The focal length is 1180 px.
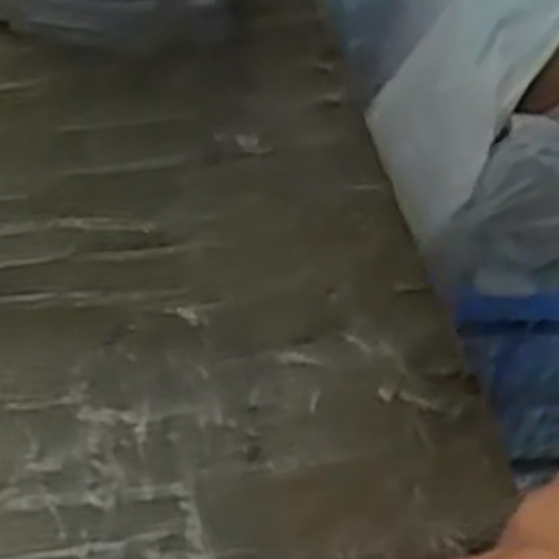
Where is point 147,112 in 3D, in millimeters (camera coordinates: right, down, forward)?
(-57, -72, 504)

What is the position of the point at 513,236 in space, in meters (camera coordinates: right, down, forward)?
(0.139, -0.026, 0.713)

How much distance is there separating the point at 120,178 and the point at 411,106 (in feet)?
1.553

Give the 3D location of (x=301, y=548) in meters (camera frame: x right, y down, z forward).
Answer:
(0.007, 0.087, 0.385)

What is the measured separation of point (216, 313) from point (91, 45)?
151 mm

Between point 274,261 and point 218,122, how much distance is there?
0.078m

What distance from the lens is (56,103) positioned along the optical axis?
19.71 inches

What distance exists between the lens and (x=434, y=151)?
3.002 ft

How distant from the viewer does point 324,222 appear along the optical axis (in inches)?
18.36

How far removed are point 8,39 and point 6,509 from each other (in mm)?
230

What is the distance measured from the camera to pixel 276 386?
0.422 meters

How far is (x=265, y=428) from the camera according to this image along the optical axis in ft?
1.352

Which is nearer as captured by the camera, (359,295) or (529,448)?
(359,295)

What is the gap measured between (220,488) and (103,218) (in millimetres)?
128

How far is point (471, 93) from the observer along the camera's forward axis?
91.0cm

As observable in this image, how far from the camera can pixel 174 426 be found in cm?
41.0

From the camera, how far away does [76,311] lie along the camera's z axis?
1.437 ft

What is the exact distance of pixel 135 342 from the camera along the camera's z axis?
0.430m

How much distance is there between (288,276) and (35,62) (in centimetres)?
15.9
